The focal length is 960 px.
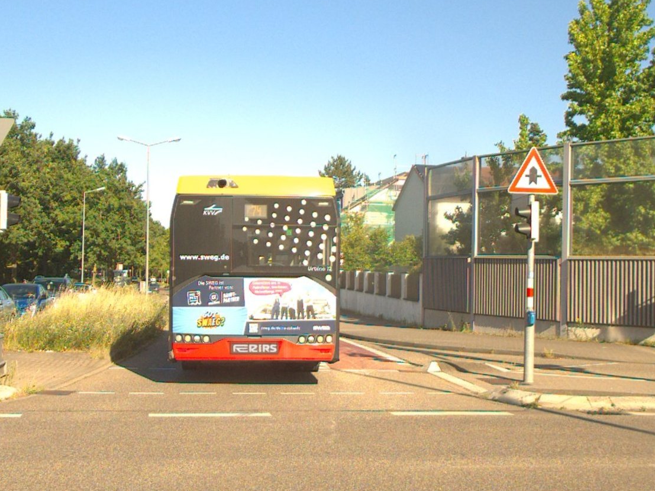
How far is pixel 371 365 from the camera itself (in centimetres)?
1992

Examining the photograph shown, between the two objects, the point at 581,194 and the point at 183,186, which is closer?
the point at 183,186

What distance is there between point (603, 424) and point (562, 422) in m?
0.44

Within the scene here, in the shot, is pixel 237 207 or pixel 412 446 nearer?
pixel 412 446

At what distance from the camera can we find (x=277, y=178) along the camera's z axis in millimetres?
13861

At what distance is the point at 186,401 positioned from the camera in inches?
505

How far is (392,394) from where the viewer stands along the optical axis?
14.1m

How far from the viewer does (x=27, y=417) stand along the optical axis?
10985 millimetres

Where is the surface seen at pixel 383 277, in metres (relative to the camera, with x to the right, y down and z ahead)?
(2.48, 1.38, 43.09)

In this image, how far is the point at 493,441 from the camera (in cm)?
978

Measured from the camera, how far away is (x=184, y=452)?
28.8 feet

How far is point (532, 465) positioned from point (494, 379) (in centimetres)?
843

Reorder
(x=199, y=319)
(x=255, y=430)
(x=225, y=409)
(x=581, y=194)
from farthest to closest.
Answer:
(x=581, y=194) > (x=199, y=319) > (x=225, y=409) > (x=255, y=430)

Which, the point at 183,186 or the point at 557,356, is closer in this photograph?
the point at 183,186

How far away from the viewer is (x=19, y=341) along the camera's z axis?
19.2m

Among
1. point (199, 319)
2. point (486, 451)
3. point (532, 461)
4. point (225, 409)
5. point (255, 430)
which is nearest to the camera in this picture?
point (532, 461)

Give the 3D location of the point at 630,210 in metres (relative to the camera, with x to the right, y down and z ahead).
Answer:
(8.93, -0.99, 28.76)

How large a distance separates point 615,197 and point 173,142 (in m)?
27.4

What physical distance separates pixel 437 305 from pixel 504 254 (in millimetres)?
4319

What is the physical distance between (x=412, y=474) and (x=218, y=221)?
6651 millimetres

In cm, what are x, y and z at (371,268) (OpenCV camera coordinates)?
(227, 111, 4942)

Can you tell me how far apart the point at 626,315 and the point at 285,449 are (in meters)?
19.4

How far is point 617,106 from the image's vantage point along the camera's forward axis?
2908 centimetres
